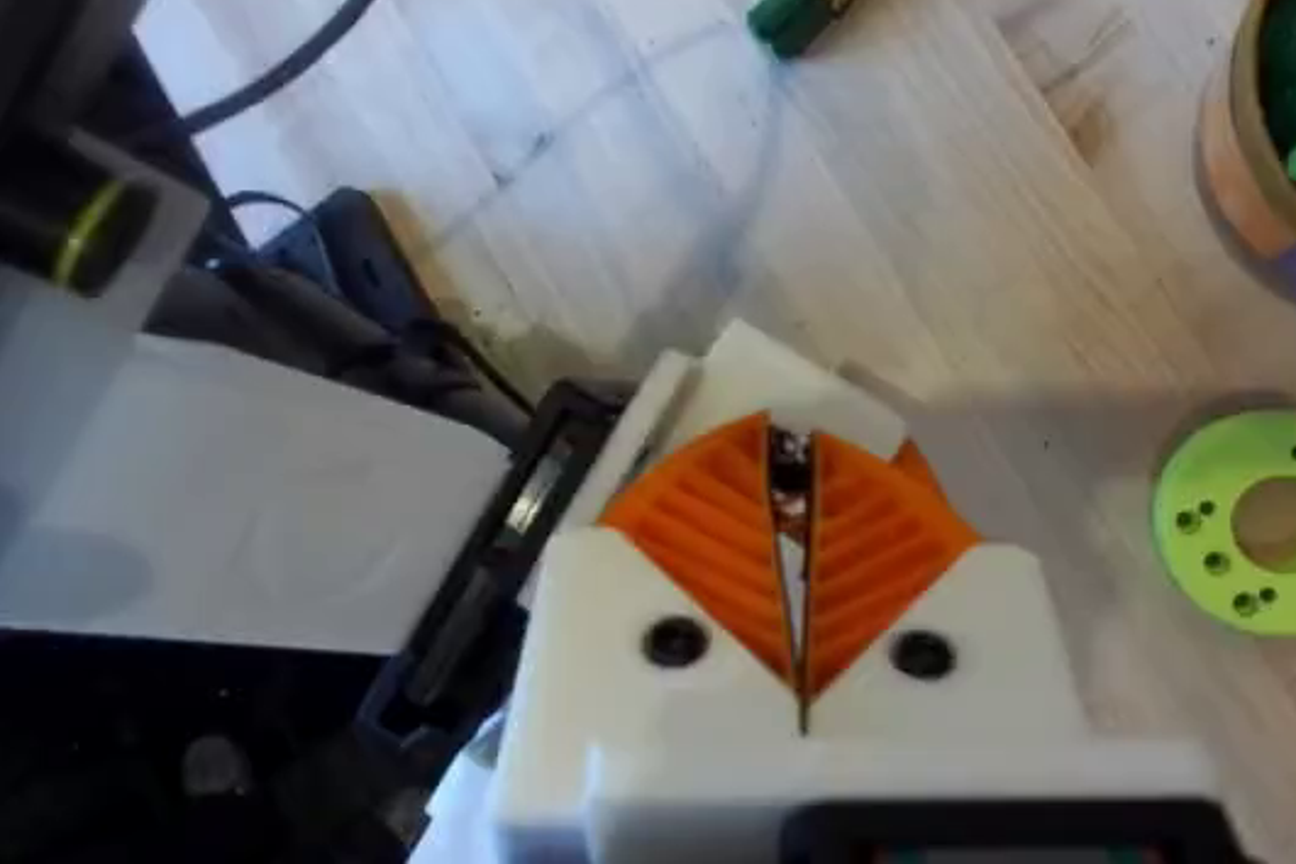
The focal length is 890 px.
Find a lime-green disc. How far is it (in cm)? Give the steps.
Position in the image: (1255, 447)
Opposite edges: (1280, 411), (1280, 635)
Apparent size = 635 - 411 = 224 px
Real size: about 8.8 cm
Distance = focal length * real size / apparent size = 890 * 8.8 / 224 = 35.0 cm
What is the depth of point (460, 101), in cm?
43.0
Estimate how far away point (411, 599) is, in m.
0.205
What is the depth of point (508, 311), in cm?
42.7
